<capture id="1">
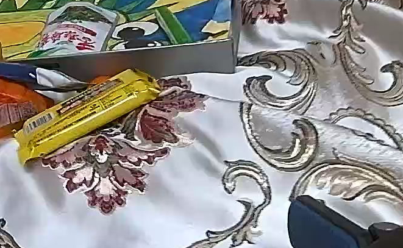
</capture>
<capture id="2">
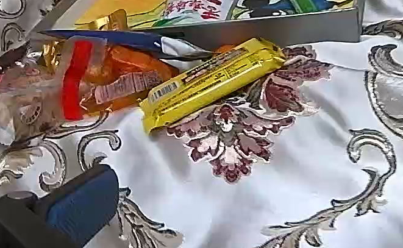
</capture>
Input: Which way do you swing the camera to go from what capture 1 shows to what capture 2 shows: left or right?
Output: left
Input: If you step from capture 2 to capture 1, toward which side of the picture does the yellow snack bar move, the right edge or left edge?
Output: left edge
